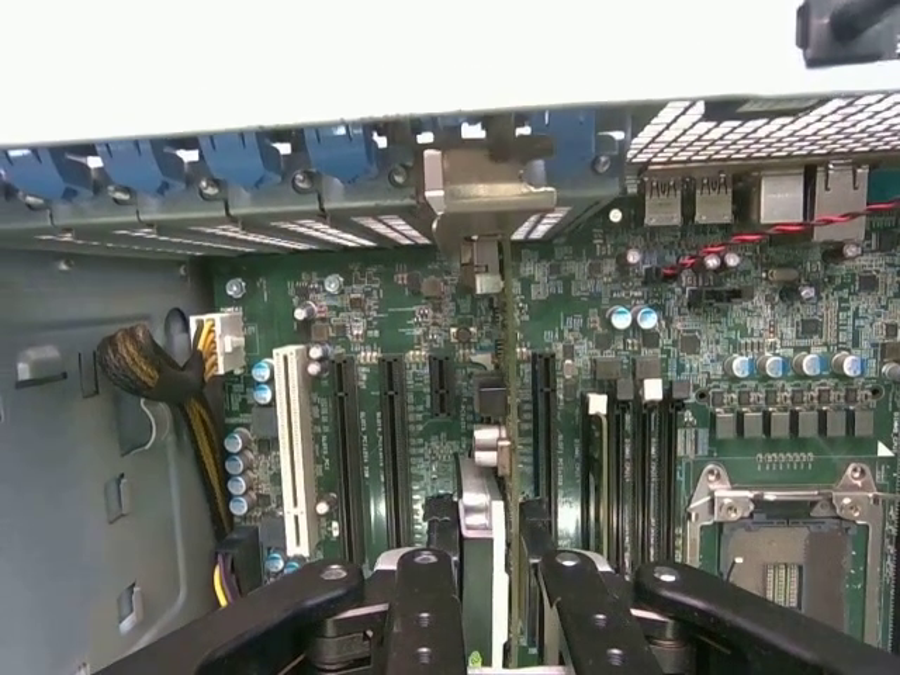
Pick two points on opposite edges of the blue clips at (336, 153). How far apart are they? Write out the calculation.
Real size ~ 1.2 cm
Opposite edges: (309, 157), (375, 149)
Size in pixels = sqrt((375 - 309)**2 + (157 - 149)**2) = 66 px
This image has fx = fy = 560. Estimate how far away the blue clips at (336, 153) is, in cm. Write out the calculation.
Depth = focal length * real size / size in pixels = 560 * 1.2 / 66 = 10.2 cm
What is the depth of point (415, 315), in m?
0.225
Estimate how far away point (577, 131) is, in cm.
9.8
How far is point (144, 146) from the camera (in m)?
0.103
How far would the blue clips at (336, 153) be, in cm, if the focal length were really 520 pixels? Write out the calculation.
Depth = focal length * real size / size in pixels = 520 * 1.2 / 66 = 9.5 cm
